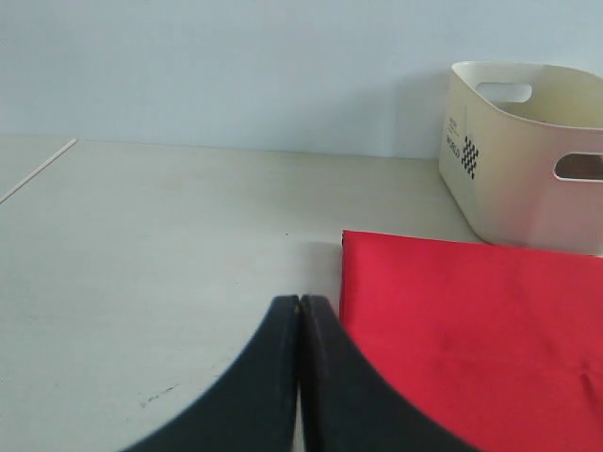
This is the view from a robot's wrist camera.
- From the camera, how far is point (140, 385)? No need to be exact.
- I'd say 33 centimeters.
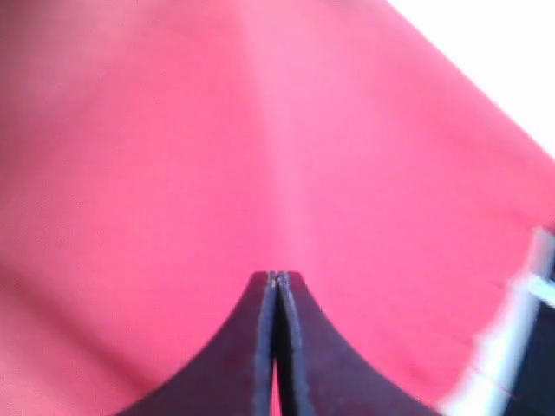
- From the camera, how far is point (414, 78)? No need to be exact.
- I'd say 24 centimeters.
